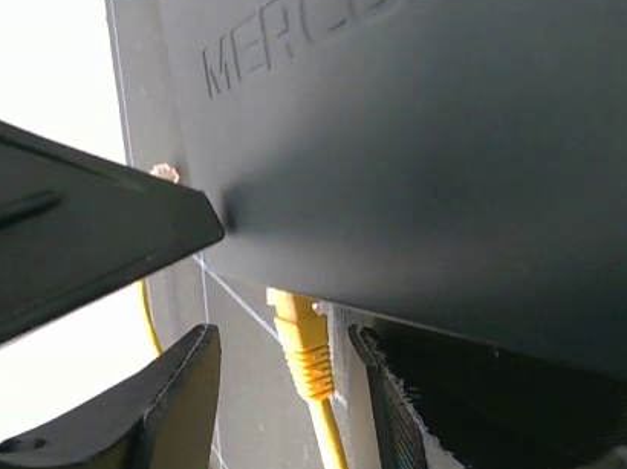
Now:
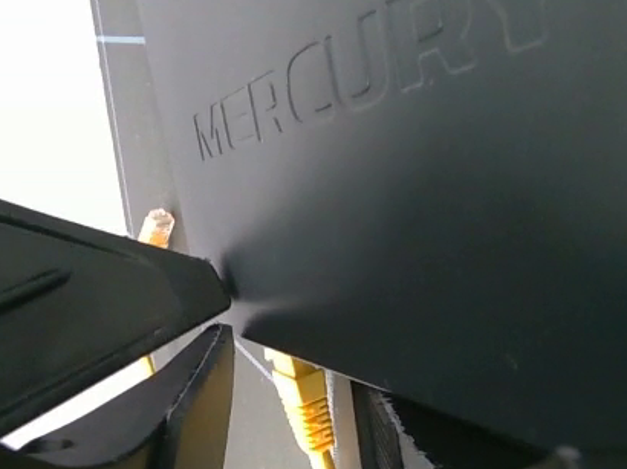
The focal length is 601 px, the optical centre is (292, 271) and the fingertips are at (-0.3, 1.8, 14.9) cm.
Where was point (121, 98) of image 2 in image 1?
[128, 53]
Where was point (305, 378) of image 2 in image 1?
[306, 322]
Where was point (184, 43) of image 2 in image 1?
out of view
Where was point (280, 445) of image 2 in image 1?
[278, 399]
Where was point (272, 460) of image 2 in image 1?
[270, 415]
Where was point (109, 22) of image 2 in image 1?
out of view
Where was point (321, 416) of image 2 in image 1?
[322, 363]
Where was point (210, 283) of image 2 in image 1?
[204, 213]
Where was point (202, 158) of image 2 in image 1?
[210, 95]
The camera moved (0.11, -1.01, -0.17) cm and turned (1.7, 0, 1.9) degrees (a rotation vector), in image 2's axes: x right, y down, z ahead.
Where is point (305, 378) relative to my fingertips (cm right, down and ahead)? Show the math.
Match in image 1: (306, 322)
Lens distortion: small
Without the rotation = (306, 322) rotated by (-1.7, 0, -1.9) degrees = (308, 340)
Parallax in y = 340 − 378 = -38 px
Pixels from centre = 340 − 271 = 69 px
Depth = (focal length × move down − pixels from centre × move ahead) / parallax = (601 × (-1.01) − 69 × (-0.17)) / (-38) = (-607.01 − (-11.73)) / (-38) = -595.28 / (-38) = 15.7 cm
Right of the camera = (x − centre x) × depth / focal length = (305 − 292) × 15.7 / 601 = 0.3 cm
Down from the camera = (y − centre y) × depth / focal length = (378 − 271) × 15.7 / 601 = 2.8 cm
Offset = (right, down, depth) − fingertips = (0.3, 2.8, 15.7) − (-0.3, 1.8, 14.9) = (0.6, 1.0, 0.8) cm
Would the fingertips close on that exact spot? maybe
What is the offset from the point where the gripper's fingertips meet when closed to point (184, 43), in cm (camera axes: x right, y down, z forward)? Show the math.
Match in image 1: out of view, so can't triangulate
Estimated depth ≈ 13.5 cm
Right of the camera = (x − centre x) × depth / focal length = (184 − 292) × 13.5 / 601 = -2.4 cm
Down from the camera = (y − centre y) × depth / focal length = (43 − 271) × 13.5 / 601 = -5.1 cm
Offset = (right, down, depth) − fingertips = (-2.4, -5.1, 13.5) − (-0.3, 1.8, 14.9) = (-2.1, -6.9, -1.4) cm
Would the fingertips close on that exact spot? no
